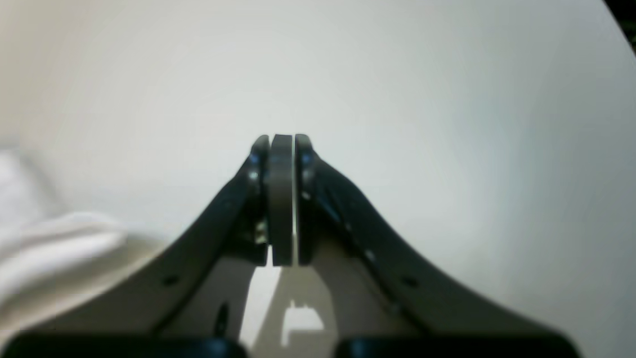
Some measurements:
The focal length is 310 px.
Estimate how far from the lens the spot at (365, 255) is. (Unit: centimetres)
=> 6.6 cm.
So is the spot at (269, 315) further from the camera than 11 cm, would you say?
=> Yep.
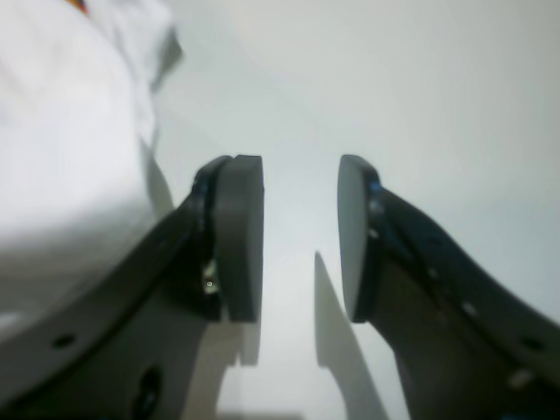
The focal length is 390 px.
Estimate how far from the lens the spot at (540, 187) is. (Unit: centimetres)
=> 19.7 cm.
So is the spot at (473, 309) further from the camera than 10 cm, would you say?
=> Nope.
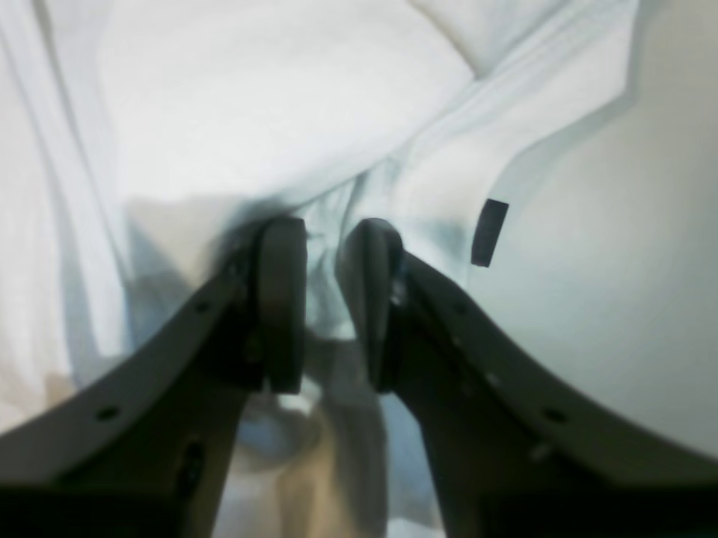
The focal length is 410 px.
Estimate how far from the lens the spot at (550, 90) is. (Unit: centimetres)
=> 12.5 cm.
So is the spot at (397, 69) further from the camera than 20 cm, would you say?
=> Nope.
